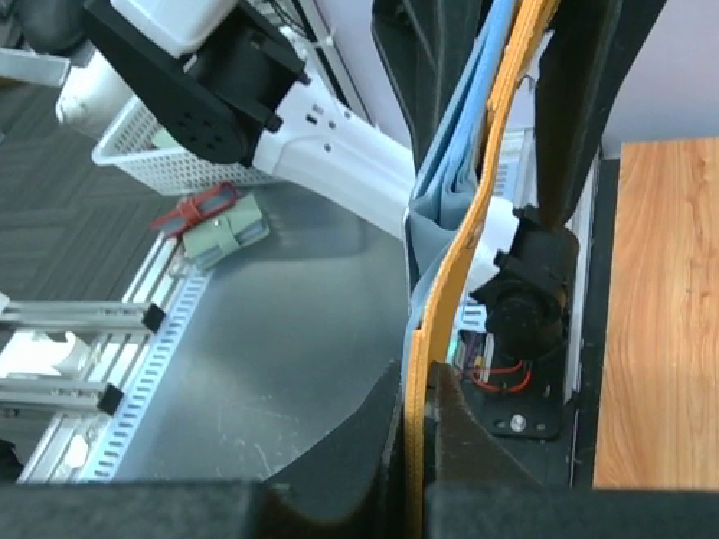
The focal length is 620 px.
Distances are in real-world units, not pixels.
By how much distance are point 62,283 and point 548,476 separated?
2.296 m

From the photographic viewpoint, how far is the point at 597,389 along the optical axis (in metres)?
0.524

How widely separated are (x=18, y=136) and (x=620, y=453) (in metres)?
3.612

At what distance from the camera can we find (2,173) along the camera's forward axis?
10.534 feet

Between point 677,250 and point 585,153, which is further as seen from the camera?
point 677,250

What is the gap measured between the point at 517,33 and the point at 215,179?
31.57 inches

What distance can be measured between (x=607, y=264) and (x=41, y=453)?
2.132 ft

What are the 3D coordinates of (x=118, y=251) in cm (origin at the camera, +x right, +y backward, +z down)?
(-87.0, -242.7, -6.3)

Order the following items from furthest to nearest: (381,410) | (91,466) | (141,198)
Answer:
(141,198) → (91,466) → (381,410)

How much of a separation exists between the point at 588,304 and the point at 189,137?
384mm

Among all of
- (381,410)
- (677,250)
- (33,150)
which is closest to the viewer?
(381,410)

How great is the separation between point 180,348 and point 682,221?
22.58 inches

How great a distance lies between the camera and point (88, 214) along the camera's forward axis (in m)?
2.679

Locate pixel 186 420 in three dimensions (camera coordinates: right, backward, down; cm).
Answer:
(-18.0, -68.1, 16.0)

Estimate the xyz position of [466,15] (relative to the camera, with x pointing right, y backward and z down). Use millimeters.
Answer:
(27, -157, -64)

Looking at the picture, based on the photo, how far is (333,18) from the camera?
72.3cm

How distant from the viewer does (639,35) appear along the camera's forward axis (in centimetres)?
16.2

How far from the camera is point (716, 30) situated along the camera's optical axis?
0.589 m

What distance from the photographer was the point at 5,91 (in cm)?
388.2

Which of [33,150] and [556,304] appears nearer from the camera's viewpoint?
[556,304]

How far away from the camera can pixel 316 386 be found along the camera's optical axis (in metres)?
0.641

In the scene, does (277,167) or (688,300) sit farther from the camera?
(688,300)

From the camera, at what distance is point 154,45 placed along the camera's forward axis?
1.293ft
